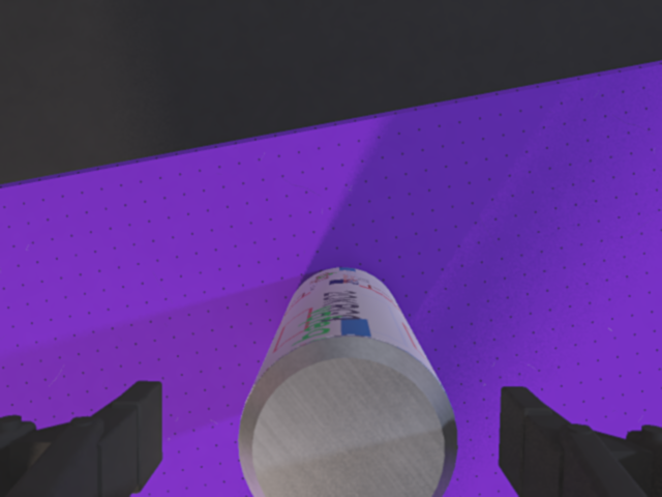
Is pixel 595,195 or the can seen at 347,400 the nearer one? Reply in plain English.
Weighing pixel 595,195 against the can seen at 347,400 for camera distance, the nearer is the can seen at 347,400.
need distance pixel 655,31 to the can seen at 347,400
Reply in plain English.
Taking depth into account, pixel 655,31 and the can seen at 347,400 are 42.6 in apart.
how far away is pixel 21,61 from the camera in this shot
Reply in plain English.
Judging by eye, pixel 21,61 is 38.6 in from the camera.
